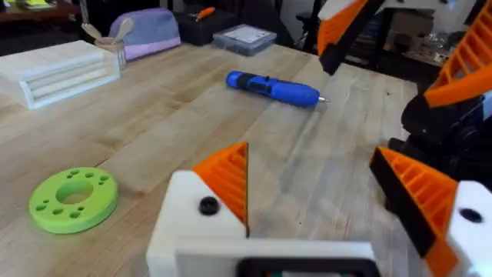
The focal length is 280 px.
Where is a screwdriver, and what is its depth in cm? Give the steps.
Location: (273, 86)
Endpoints: (226, 76), (326, 101)
Size in pixels = sqrt((326 - 226)^2 + (101 - 76)^2) = 103 px
Real size ≈ 23.3 cm
Distance from the camera = focal length * real size / size in pixels = 280 * 23.3 / 103 = 63.3 cm
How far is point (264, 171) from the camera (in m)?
0.423
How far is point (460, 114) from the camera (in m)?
0.308
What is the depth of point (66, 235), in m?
0.302
